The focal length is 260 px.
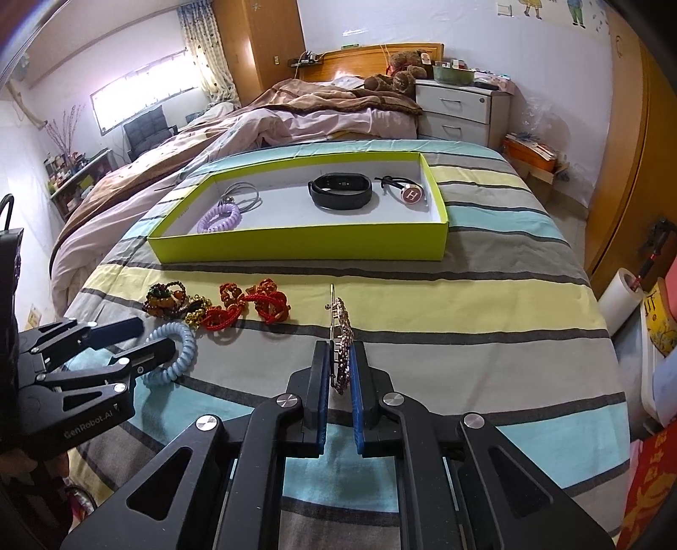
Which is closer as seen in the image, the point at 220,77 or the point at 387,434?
the point at 387,434

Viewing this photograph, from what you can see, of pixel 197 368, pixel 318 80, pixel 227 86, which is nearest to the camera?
pixel 197 368

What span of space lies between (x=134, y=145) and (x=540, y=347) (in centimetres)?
302.0

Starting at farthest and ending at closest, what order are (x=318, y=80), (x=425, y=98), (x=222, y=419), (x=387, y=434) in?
1. (x=318, y=80)
2. (x=425, y=98)
3. (x=222, y=419)
4. (x=387, y=434)

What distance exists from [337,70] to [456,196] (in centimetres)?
216.3

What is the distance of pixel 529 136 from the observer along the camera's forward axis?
0.945 meters

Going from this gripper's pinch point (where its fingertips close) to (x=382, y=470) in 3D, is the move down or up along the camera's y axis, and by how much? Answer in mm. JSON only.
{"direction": "down", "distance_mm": 50}

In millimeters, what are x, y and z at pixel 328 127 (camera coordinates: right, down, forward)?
(-31, -619, 901)

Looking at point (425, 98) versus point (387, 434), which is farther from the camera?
point (425, 98)

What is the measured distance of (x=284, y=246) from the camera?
0.637ft

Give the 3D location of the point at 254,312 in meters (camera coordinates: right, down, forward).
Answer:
(-0.058, 0.020, 0.177)

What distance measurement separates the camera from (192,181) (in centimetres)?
41.3

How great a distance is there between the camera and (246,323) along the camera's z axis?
17.0cm

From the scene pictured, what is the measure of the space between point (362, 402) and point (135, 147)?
2.927 m

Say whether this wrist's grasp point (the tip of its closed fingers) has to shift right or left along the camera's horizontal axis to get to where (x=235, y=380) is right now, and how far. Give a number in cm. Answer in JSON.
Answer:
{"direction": "left", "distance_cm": 6.2}

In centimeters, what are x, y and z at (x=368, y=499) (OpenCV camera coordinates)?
(1.5, 9.8, 8.8)

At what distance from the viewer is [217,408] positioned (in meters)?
0.129

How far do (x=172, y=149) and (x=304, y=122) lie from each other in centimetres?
81.0

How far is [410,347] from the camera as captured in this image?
143mm

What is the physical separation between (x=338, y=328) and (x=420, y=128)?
1.352 metres

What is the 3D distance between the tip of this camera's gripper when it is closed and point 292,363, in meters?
0.033

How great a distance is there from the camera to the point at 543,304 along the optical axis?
14.2 cm

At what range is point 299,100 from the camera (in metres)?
0.993

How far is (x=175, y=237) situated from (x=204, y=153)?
66.0 centimetres

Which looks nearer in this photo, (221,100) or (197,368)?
(197,368)

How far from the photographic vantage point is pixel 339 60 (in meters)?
1.534

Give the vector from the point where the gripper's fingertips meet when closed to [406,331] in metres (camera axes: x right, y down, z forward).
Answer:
(0.041, -0.008, 0.022)
